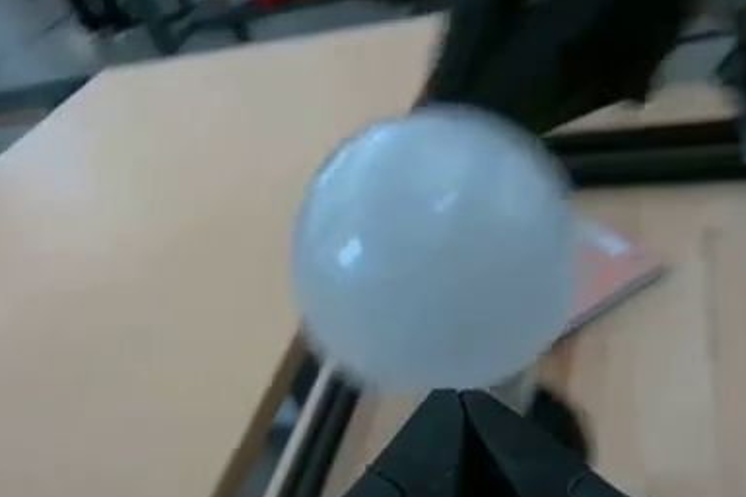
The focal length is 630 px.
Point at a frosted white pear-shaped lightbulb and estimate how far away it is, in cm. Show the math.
Location: (432, 233)
Edges: (292, 246), (572, 246)
Span in pixels = 572 - 292 = 280 px
Real span ~ 6.0 cm
Distance from the camera = focal length * real span / span in pixels = 630 * 6.0 / 280 = 13.5 cm
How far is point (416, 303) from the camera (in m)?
0.13
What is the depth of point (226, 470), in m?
0.45
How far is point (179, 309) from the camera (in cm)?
59.4
